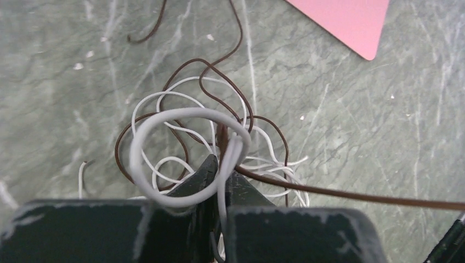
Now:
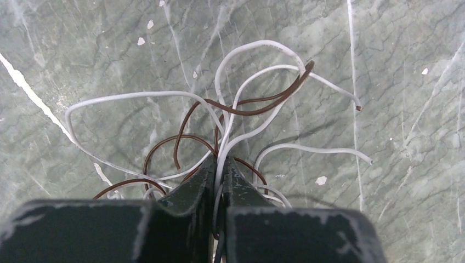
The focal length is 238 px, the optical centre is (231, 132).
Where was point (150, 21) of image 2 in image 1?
[90, 51]
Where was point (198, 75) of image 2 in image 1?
[130, 102]
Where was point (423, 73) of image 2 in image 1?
[301, 118]
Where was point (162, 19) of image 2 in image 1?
[102, 51]
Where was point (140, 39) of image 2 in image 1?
[78, 65]
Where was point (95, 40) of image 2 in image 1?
[29, 59]
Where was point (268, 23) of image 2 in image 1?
[193, 69]
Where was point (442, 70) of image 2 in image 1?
[312, 118]
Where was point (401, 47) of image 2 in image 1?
[286, 99]
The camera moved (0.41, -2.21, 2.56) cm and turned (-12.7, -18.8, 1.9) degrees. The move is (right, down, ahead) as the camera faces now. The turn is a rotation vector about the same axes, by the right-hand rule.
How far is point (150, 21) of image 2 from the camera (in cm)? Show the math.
In image 1: (90, 51)
Lens distortion: small
With the camera's turn undone = (90, 51) rotated by (12.7, 18.8, -1.9) degrees = (170, 5)
Parallax in x = 170 - 150 = 20 px
Pixels from centre = 170 - 231 = -61 px
Depth = (focal length * move right - pixels from centre * move ahead) / parallax = (238 * 0.41 - (-61) * 2.56) / 20 = (97.58 - (-156.16)) / 20 = 253.74 / 20 = 12.7 cm
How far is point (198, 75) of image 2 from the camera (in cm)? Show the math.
In image 1: (130, 102)
Lens distortion: small
With the camera's turn undone = (130, 102) rotated by (12.7, 18.8, -1.9) degrees = (209, 52)
Parallax in y = 52 - 75 = -23 px
Pixels from centre = 52 - 132 = -80 px
Depth = (focal length * move down - pixels from centre * move ahead) / parallax = (238 * (-2.21) - (-80) * 2.56) / (-23) = (-525.98 - (-204.8)) / (-23) = -321.18 / (-23) = 14.0 cm
